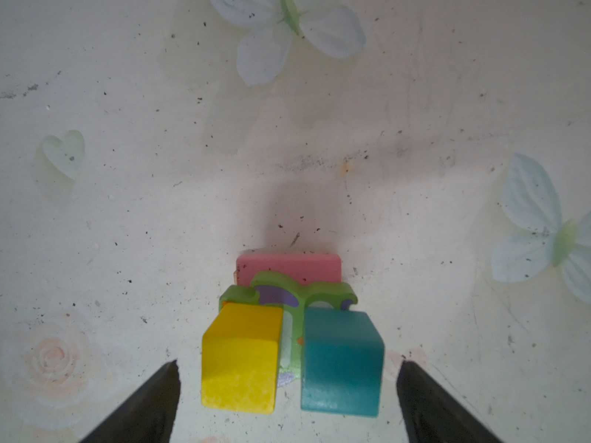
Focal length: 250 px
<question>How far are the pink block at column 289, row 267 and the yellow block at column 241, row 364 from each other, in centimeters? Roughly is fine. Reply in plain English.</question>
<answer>It comes to 6 centimeters.</answer>
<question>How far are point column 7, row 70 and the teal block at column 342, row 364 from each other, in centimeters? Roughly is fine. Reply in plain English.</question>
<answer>It comes to 29 centimeters.</answer>
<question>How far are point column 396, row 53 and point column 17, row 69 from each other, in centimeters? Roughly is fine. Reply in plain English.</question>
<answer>It comes to 27 centimeters.</answer>
